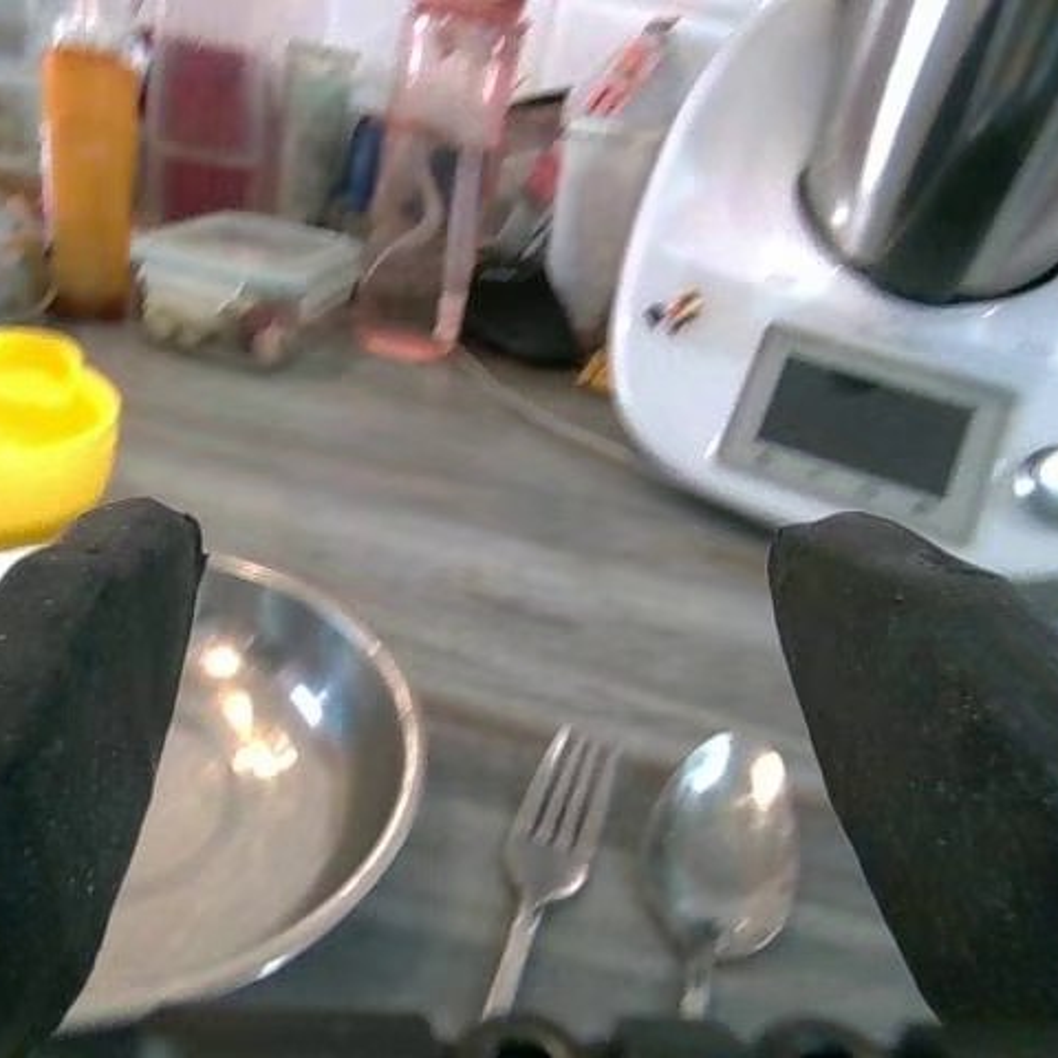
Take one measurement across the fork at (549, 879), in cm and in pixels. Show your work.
Actual size ≈ 2.0 cm
Endpoints: (505, 865), (579, 890)
Size in pixels = √((579 − 505)² + (890 − 865)²) = 78 px
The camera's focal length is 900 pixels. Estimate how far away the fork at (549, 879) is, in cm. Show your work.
Depth = focal length × actual size ÷ size in pixels = 900 × 2.0 ÷ 78 = 23.1 cm
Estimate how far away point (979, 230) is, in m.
0.427
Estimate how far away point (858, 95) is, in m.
0.465
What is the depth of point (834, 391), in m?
0.448
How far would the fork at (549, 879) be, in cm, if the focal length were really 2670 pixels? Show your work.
Depth = focal length × actual size ÷ size in pixels = 2670 × 2.0 ÷ 78 = 68.5 cm
